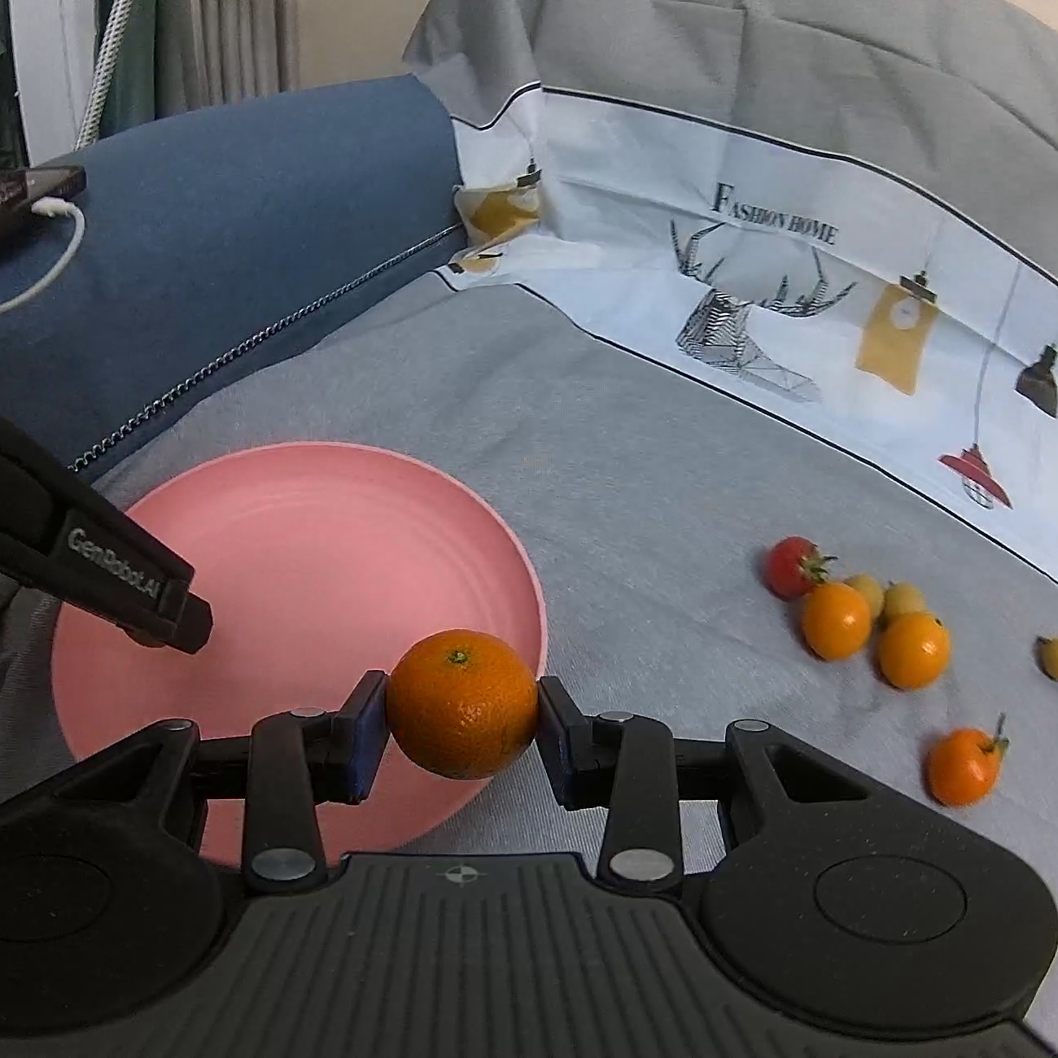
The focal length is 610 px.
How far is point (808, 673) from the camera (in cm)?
24.8
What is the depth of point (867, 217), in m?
0.369
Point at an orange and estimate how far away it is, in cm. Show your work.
Position in the image: (462, 696)
Edge pixels: (461, 630), (461, 779)
Size in pixels = 779 − 630 = 149 px
Actual size ≈ 3.3 cm
Depth = focal length × actual size ÷ size in pixels = 610 × 3.3 ÷ 149 = 13.5 cm
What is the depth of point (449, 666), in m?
0.129
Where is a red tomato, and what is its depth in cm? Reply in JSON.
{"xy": [793, 567], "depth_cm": 27.2}
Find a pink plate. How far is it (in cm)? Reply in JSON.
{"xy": [331, 556], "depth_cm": 26.8}
